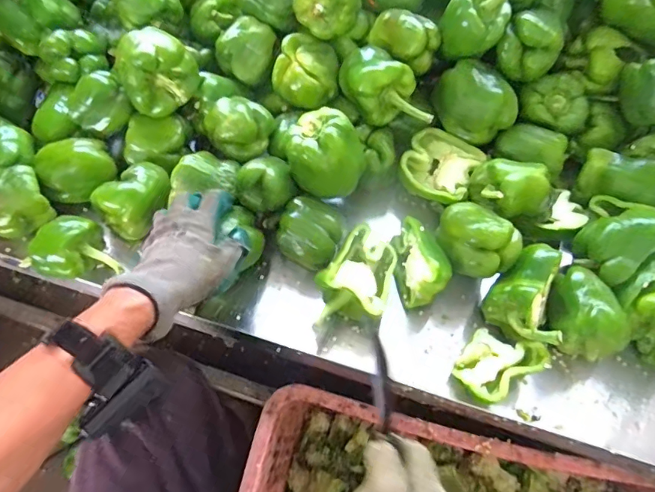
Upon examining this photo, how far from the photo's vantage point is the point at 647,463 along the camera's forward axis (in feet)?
1.463

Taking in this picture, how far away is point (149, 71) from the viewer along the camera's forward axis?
53.8 centimetres

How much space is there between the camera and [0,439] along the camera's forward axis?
29.5 centimetres

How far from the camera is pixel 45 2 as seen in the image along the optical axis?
584 mm

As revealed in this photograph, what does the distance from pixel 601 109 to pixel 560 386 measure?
1.137ft

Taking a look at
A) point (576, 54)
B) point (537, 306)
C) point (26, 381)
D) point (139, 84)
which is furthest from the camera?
point (576, 54)

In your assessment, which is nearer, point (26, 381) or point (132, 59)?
point (26, 381)

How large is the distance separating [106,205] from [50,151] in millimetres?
105

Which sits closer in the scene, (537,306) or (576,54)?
(537,306)

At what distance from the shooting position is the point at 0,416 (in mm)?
304

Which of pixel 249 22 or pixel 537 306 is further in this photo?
pixel 249 22

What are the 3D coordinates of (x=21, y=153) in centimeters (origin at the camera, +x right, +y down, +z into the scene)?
(-36.5, -11.0, 56.5)

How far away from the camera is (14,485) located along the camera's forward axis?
0.991ft

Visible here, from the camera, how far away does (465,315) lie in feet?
1.890

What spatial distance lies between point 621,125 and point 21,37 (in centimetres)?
75.5

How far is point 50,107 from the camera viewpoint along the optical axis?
1.912ft

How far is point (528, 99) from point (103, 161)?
0.518 m

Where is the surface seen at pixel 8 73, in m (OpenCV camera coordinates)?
(-0.416, -0.225, 0.618)

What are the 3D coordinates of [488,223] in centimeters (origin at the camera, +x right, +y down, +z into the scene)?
(16.6, -2.3, 48.6)

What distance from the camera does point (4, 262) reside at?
22.85 inches

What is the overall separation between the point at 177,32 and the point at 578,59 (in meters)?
0.529

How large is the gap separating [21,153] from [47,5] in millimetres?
189

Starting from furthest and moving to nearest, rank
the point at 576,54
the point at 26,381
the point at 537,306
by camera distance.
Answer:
the point at 576,54 → the point at 537,306 → the point at 26,381
